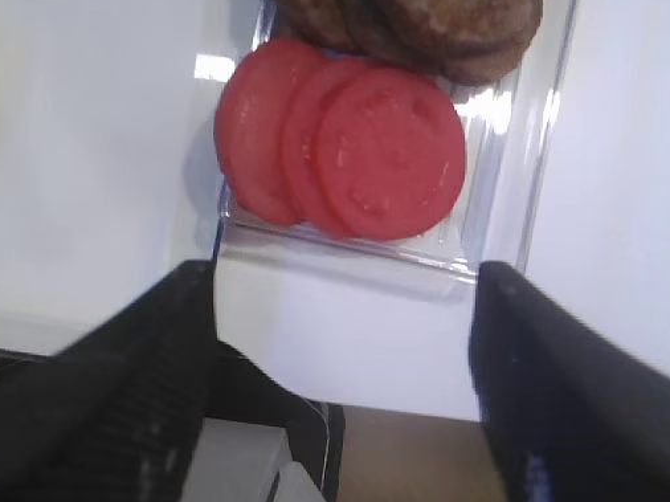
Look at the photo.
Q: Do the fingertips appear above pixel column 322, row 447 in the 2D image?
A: Yes
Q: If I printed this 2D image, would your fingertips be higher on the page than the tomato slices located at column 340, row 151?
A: No
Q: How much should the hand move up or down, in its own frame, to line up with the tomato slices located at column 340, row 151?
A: 0.024 m down
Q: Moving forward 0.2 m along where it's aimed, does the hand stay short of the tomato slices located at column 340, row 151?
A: No
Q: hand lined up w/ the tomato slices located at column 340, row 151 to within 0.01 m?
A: No
